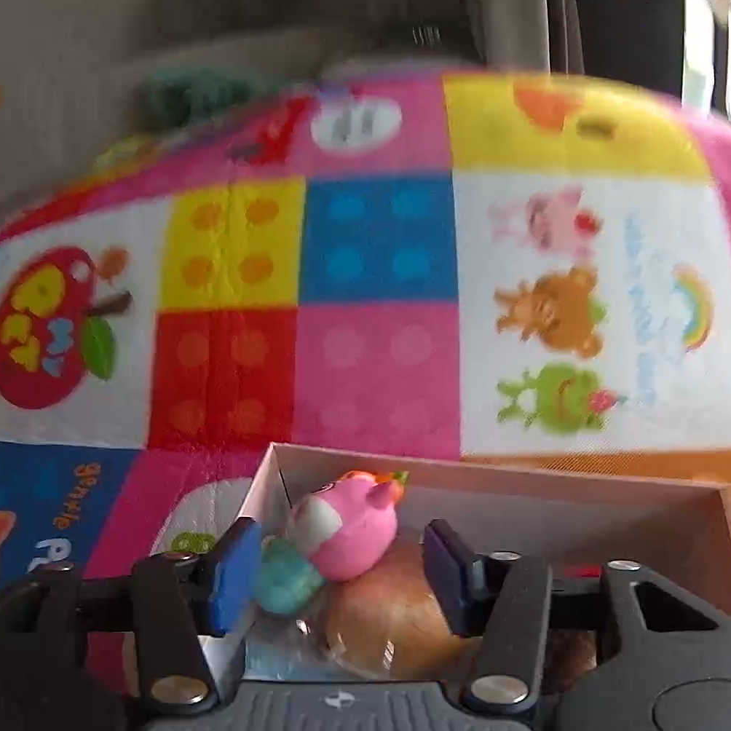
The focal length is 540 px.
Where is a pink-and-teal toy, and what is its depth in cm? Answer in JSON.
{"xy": [346, 536], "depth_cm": 18.3}
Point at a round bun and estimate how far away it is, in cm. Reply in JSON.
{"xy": [390, 620], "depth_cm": 17.2}
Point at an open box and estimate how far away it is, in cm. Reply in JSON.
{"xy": [729, 536], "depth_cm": 16.2}
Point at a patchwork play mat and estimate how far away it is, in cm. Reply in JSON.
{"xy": [376, 253], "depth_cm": 33.3}
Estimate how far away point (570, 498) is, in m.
0.20
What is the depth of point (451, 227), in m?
0.33
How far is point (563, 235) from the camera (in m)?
0.31
